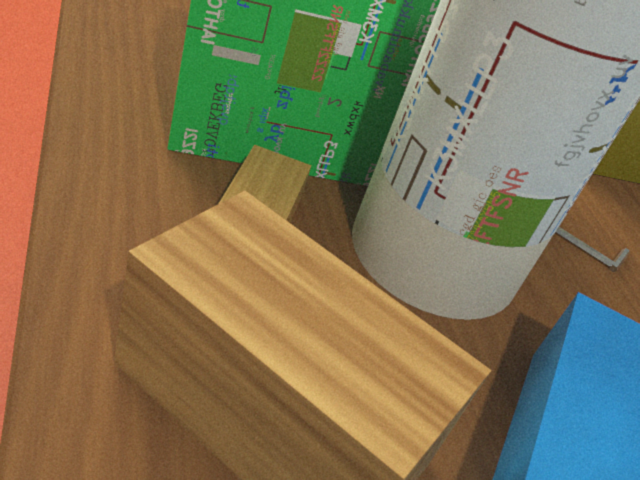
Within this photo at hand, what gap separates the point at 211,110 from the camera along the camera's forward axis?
0.306 m

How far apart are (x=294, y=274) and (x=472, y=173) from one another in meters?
0.077

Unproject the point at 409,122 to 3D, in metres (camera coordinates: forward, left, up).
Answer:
(0.259, -0.032, 0.042)

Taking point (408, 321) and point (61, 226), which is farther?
point (61, 226)

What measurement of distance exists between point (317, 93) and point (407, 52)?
1.61 inches

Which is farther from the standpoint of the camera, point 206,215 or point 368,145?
point 368,145

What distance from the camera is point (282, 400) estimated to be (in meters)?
0.182

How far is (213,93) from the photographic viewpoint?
0.301 metres

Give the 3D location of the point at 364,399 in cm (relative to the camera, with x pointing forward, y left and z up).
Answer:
(18.0, -1.1, -4.0)

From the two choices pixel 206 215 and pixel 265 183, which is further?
pixel 265 183

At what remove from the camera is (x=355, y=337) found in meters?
0.195

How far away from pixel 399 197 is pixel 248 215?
0.071 metres

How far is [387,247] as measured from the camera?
28.0cm

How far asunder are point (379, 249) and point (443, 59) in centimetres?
8.0

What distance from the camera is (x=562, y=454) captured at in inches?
7.92

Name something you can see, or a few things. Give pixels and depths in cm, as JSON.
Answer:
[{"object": "block", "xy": [286, 352], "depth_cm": 18.5}]

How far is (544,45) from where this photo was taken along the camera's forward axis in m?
0.213

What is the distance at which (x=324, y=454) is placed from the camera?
0.180 metres
